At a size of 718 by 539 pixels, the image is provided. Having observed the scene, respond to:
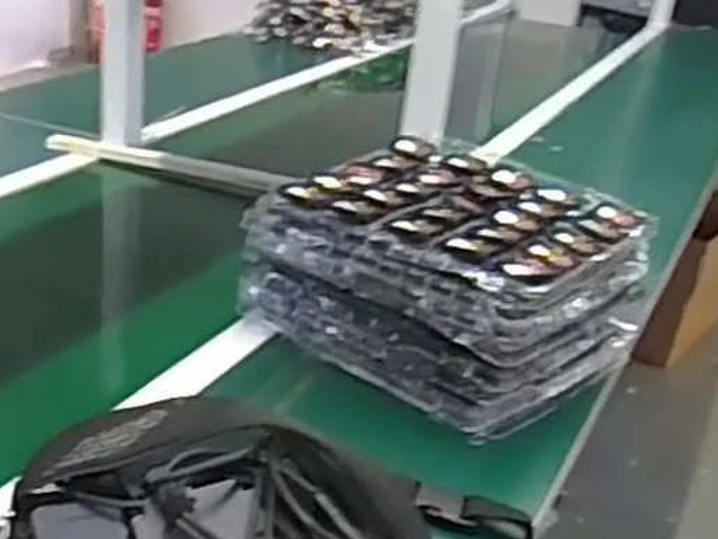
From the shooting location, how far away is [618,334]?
973 millimetres

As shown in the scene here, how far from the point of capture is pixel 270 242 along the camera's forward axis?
0.949 meters

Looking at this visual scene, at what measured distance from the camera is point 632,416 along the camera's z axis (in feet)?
7.424

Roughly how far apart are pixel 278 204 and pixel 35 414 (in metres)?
0.299

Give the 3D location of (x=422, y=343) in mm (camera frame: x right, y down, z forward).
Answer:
(53, 65, 853)

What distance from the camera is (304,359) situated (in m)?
0.942

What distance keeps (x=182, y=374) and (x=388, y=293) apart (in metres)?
0.200

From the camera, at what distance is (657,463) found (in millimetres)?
2158

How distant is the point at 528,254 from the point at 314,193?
0.675 feet

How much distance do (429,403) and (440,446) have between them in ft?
0.140

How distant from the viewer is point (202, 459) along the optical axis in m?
0.593

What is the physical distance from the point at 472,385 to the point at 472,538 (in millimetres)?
149

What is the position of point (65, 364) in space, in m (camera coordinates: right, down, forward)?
(-0.278, 0.092, 0.949)

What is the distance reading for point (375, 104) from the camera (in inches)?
73.39

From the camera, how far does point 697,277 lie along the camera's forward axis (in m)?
2.662

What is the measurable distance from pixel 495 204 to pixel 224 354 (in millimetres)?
285

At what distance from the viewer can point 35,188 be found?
1315 millimetres

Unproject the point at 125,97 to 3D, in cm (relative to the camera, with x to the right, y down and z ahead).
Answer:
(-32.5, -23.3, 143.9)
